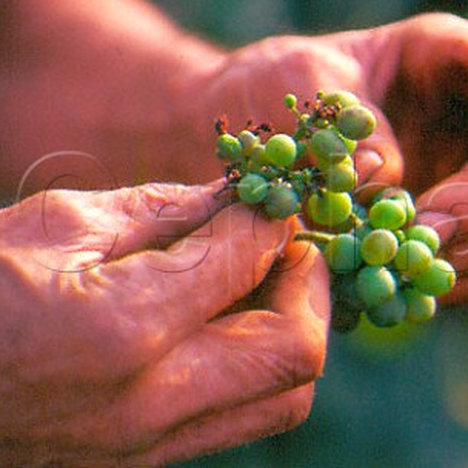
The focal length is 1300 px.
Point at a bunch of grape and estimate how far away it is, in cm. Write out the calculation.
Location: (353, 230)
Opposite edges: (267, 125), (430, 316)
Size in the image = sqrt((430 - 267)^2 + (316 - 125)^2) = 251 px
Physical size ≈ 8.5 cm
Distance from the camera = focal length * physical size / size in the image = 1300 * 8.5 / 251 = 44.0 cm
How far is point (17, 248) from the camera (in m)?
0.392
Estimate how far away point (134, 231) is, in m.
0.420
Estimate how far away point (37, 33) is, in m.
0.631
